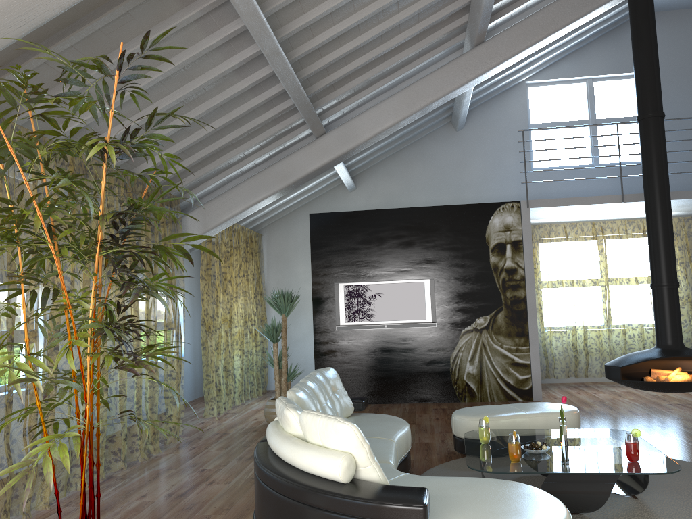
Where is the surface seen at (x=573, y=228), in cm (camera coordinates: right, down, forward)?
(552, -76, 1455)

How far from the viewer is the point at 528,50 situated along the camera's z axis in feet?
21.5

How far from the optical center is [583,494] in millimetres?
3431

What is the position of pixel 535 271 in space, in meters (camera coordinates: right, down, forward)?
(5.92, 0.37, 18.71)

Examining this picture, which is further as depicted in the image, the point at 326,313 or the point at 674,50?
the point at 674,50

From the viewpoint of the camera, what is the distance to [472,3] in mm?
5877

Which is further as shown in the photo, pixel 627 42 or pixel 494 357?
pixel 627 42

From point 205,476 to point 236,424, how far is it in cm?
215

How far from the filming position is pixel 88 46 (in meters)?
3.82

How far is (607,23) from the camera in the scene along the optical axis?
911 centimetres

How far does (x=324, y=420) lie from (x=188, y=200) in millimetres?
4859

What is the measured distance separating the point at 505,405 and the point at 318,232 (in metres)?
3.80

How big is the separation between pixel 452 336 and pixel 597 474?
14.5ft

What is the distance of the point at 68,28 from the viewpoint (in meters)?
3.57

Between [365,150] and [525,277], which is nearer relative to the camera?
[525,277]

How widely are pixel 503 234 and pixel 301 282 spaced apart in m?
3.51

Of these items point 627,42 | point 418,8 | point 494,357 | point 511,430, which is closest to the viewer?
point 511,430

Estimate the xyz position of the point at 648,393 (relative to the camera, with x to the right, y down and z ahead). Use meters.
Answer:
(4.00, 1.77, 7.93)

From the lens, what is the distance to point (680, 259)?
46.5 ft

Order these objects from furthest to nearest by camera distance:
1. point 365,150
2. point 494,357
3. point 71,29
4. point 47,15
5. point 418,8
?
point 365,150, point 494,357, point 418,8, point 71,29, point 47,15

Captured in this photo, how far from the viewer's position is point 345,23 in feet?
16.9

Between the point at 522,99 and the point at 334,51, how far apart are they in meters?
5.10

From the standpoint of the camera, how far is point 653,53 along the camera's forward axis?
5.75 meters
